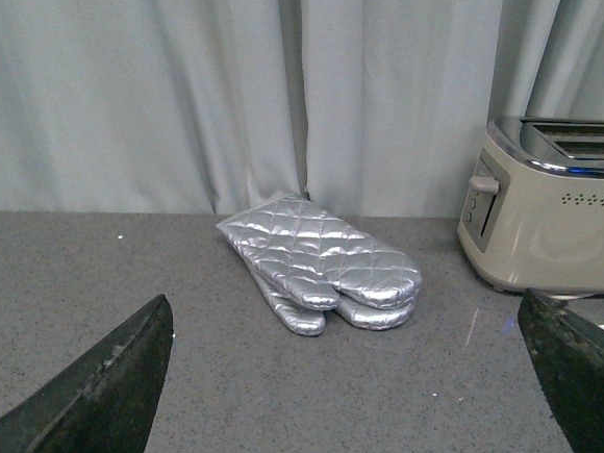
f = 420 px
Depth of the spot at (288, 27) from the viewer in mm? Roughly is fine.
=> around 544mm
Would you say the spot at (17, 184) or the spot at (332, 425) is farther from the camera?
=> the spot at (17, 184)
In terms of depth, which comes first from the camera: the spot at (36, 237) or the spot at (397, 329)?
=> the spot at (397, 329)
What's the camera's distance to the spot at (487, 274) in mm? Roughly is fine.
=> around 527mm
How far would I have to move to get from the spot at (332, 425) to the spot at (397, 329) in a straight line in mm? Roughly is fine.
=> around 147mm
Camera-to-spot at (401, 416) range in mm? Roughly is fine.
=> around 383mm
